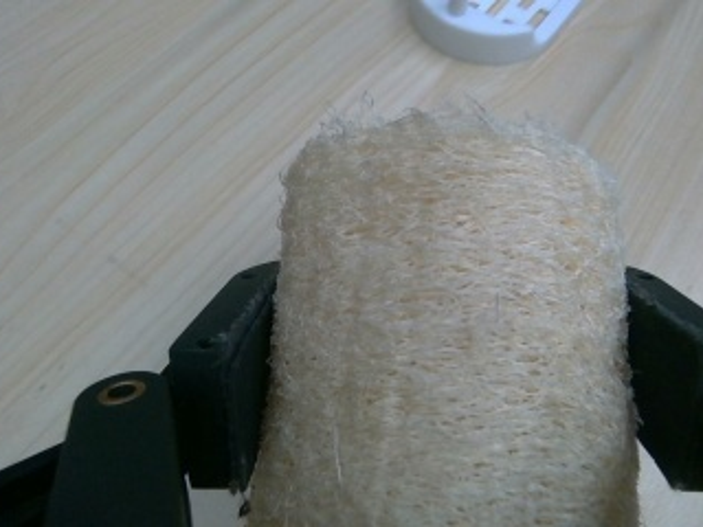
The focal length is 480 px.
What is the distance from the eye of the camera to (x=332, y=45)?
0.672 feet

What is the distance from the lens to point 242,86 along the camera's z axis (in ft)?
0.65

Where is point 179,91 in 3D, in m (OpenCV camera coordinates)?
(-0.069, -0.070, 0.199)

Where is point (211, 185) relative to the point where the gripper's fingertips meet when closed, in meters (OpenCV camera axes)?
(-0.072, -0.035, 0.069)

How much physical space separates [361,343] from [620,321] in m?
0.04

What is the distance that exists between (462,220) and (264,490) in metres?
0.05

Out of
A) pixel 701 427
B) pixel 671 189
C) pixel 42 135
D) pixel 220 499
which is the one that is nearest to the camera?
pixel 701 427

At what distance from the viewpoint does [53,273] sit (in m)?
0.17

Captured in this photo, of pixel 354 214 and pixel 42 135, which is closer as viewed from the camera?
pixel 354 214

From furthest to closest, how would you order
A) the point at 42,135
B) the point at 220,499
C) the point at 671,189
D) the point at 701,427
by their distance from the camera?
the point at 42,135, the point at 671,189, the point at 220,499, the point at 701,427

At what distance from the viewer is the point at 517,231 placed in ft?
0.22

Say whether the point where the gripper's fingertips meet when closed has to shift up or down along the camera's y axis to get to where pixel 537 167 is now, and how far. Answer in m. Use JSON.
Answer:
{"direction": "up", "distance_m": 0.021}

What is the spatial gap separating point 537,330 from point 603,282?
0.02m

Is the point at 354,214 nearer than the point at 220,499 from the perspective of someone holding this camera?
Yes

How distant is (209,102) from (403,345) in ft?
0.54

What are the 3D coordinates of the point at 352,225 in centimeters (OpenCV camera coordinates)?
(0.0, -0.6, 7.3)

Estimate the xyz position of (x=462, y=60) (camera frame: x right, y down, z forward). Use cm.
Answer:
(4.7, -8.6, 19.6)

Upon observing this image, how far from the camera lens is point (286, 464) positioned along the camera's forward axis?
0.229 ft

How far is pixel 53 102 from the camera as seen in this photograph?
7.90 inches

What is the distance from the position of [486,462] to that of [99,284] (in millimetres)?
148

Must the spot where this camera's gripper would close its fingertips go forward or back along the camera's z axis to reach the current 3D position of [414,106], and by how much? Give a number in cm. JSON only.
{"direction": "forward", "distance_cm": 7.7}

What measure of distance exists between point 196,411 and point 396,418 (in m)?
0.03

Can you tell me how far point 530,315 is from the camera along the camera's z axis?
6.5cm

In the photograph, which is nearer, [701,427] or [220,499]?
[701,427]

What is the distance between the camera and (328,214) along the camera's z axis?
0.247ft

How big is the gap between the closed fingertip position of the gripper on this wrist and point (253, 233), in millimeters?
82

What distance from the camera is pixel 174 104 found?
0.20 m
